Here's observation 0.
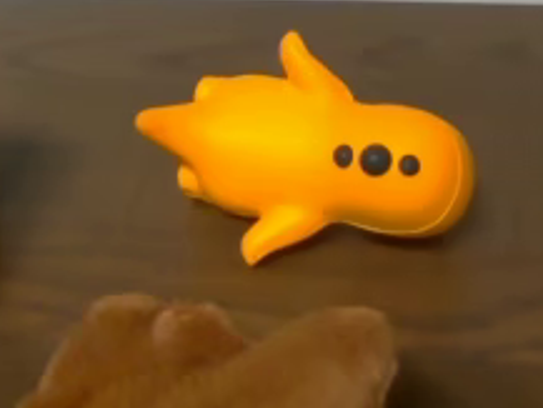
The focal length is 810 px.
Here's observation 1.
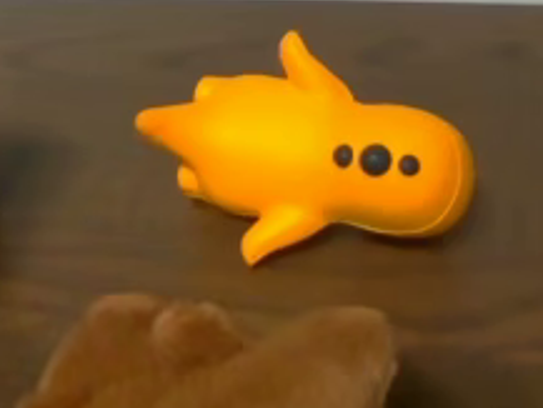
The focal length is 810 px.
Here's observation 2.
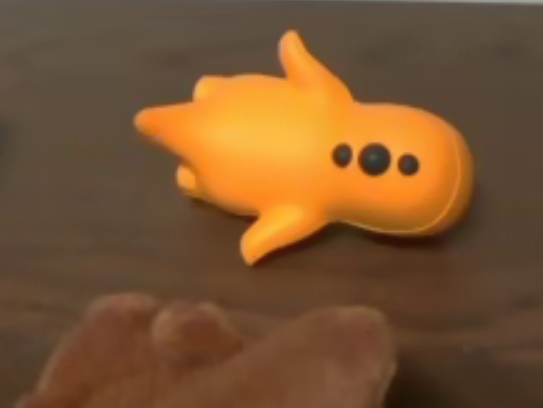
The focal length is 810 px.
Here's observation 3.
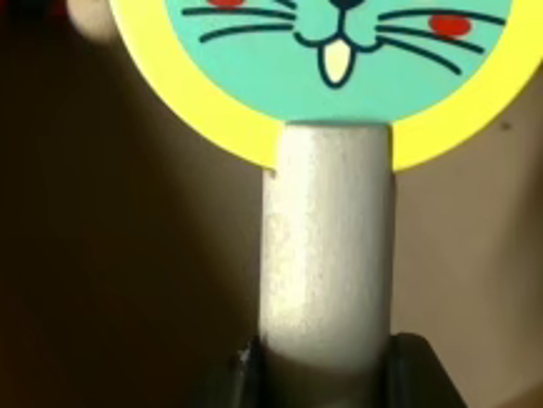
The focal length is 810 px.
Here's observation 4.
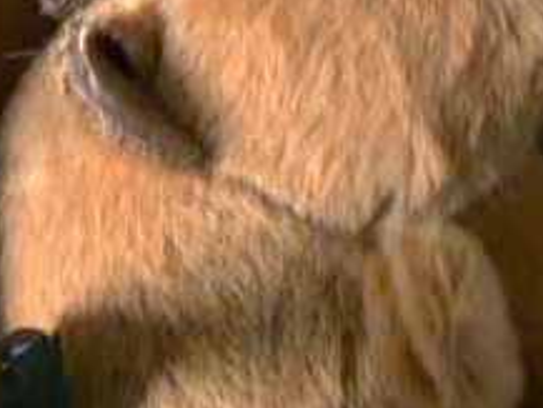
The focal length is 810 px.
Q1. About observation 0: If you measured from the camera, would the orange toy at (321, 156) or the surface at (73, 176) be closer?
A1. the orange toy at (321, 156)

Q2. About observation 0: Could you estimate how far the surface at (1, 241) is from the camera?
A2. 39.1 cm

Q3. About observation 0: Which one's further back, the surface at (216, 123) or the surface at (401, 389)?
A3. the surface at (216, 123)

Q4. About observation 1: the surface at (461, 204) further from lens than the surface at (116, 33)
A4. no

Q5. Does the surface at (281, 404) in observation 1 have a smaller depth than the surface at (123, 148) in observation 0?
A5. yes

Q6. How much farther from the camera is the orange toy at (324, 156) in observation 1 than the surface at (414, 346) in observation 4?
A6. 25.2 cm

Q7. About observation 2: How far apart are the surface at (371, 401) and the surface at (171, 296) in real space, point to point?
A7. 15.4 cm

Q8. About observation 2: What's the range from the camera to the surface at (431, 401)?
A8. 30.4 cm

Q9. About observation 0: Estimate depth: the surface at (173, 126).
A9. 37.5 cm

